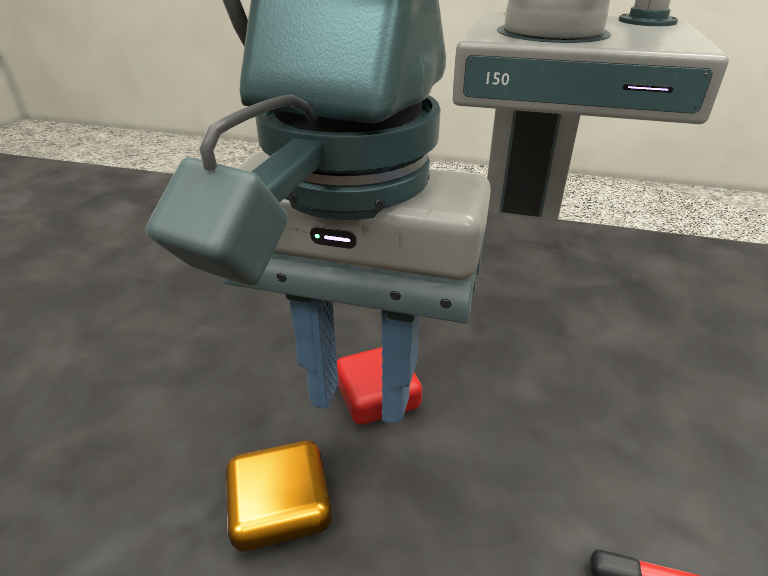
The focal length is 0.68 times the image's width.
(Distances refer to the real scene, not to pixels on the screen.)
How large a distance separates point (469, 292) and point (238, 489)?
15.3cm

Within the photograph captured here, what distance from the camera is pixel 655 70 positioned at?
27.14 inches

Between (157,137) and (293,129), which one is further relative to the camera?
(157,137)

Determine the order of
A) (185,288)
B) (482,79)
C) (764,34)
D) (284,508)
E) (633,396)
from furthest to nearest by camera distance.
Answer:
(764,34) → (482,79) → (185,288) → (633,396) → (284,508)

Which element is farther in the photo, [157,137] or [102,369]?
[157,137]

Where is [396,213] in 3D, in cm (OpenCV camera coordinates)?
(0.5, -2.8, 19.5)

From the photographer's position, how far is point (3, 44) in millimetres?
2992

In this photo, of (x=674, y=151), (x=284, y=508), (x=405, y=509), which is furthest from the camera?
(x=674, y=151)

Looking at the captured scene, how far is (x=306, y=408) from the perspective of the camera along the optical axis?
0.327 m

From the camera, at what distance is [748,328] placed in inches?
15.34

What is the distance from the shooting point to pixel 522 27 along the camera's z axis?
74.9cm

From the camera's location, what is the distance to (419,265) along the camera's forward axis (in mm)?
203

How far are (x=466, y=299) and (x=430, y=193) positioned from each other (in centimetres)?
4.4

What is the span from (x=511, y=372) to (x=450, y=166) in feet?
7.831

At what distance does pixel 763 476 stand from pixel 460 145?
248.5 cm

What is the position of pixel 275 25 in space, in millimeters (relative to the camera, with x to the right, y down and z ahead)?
(-35, -85, 171)

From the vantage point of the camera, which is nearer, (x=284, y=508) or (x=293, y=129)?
(x=293, y=129)

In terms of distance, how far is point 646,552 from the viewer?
0.830ft

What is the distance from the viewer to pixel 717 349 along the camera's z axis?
371 millimetres

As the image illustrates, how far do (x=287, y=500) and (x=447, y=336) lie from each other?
17.2cm

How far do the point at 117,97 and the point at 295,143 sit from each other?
3.352 metres

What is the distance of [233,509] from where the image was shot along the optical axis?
251mm

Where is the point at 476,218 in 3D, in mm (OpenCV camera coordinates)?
(34, -25, 192)
